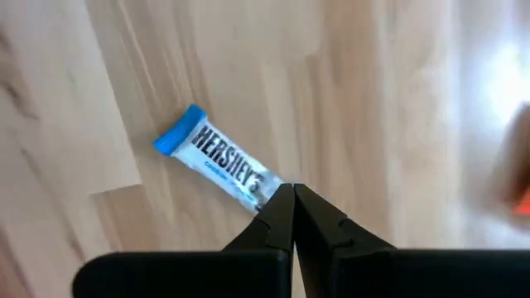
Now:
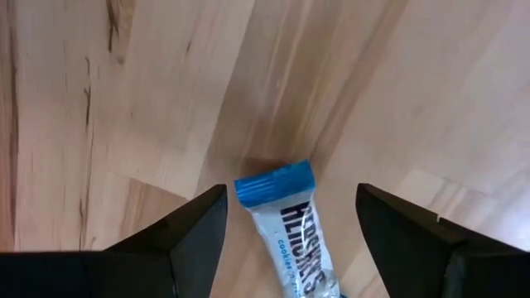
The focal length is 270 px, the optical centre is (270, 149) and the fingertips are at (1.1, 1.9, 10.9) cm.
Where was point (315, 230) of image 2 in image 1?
[227, 143]
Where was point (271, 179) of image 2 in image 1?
[175, 127]
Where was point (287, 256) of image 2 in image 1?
[218, 170]
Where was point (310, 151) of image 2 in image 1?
[191, 96]
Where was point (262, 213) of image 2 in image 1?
[180, 151]
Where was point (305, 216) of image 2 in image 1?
[211, 136]
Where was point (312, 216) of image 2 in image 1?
[216, 134]
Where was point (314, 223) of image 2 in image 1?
[222, 139]
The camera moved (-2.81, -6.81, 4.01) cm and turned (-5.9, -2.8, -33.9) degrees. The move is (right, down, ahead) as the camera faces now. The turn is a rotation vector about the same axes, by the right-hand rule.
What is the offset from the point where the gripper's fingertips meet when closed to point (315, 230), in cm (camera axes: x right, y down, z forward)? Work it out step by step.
Same point in image 1: (227, 143)
Lens distortion: small
With the camera's turn undone = (227, 143) rotated by (5.9, 2.8, 33.9) degrees = (258, 97)
Parallax in y = 97 - 230 = -133 px
Pixels from centre = 97 - 149 = -52 px
Depth = (focal length × move down - pixels from centre × move ahead) / parallax = (270 × (-6.81) - (-52) × 4.01) / (-133) = (-1838.7 - (-208.52)) / (-133) = -1630.18 / (-133) = 12.3 cm
Right of the camera = (x - centre x) × depth / focal length = (315 - 270) × 12.3 / 270 = 2.0 cm
Down from the camera = (y - centre y) × depth / focal length = (230 - 149) × 12.3 / 270 = 3.7 cm
From the fingertips = (right, down, depth) - fingertips = (2.0, 3.7, 12.3) - (1.1, 1.9, 10.9) = (0.9, 1.8, 1.4) cm
Between the fingers? no
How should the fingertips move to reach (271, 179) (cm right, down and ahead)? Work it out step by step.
Same point in image 1: (175, 127)
Lens distortion: small
With the camera's turn undone = (175, 127) rotated by (5.9, 2.8, 33.9) degrees = (223, 54)
Parallax in y = 54 - 179 = -125 px
Pixels from centre = 54 - 149 = -95 px
Depth = (focal length × move down - pixels from centre × move ahead) / parallax = (270 × (-6.81) - (-95) × 4.01) / (-125) = (-1838.7 - (-380.95)) / (-125) = -1457.75 / (-125) = 11.7 cm
Right of the camera = (x - centre x) × depth / focal length = (271 - 270) × 11.7 / 270 = 0.0 cm
Down from the camera = (y - centre y) × depth / focal length = (179 - 149) × 11.7 / 270 = 1.3 cm
From the fingertips = (right, down, depth) - fingertips = (0.0, 1.3, 11.7) - (1.1, 1.9, 10.9) = (-1.1, -0.6, 0.8) cm
Between the fingers? maybe
